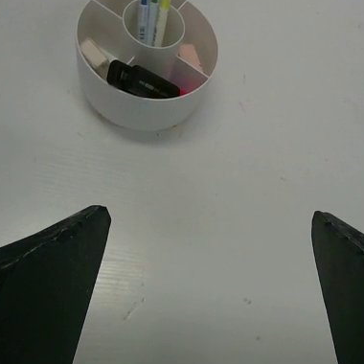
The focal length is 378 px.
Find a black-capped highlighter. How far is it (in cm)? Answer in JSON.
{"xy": [143, 81], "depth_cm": 35.4}
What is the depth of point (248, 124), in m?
0.502
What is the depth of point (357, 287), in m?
0.098
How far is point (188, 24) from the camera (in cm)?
42.5
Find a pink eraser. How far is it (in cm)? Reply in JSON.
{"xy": [192, 53], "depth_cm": 42.8}
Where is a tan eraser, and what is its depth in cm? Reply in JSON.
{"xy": [92, 51], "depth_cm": 37.5}
